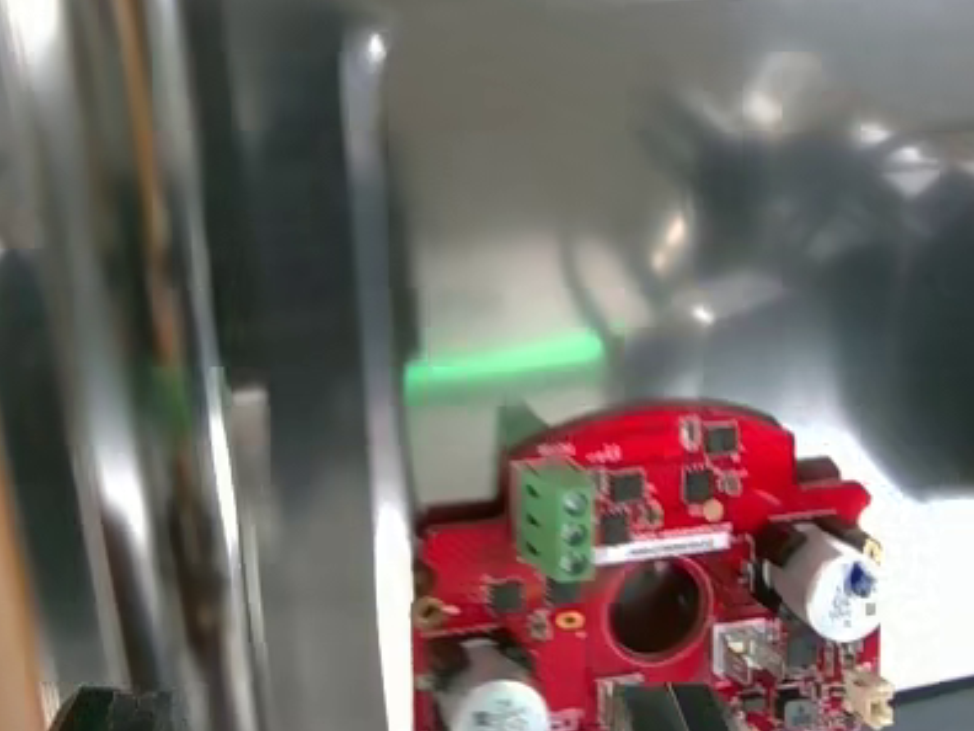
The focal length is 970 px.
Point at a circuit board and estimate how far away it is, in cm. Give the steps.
Pixel: (589, 559)
Endpoints: (415, 659), (876, 626)
Size in the image = sqrt((876 - 415)^2 + (659 - 626)^2) = 462 px
Real size ≈ 7.9 cm
Depth = focal length * real size / size in the image = 970 * 7.9 / 462 = 16.6 cm
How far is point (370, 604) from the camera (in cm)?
17.2
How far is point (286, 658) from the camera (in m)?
0.172
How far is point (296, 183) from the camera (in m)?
0.150
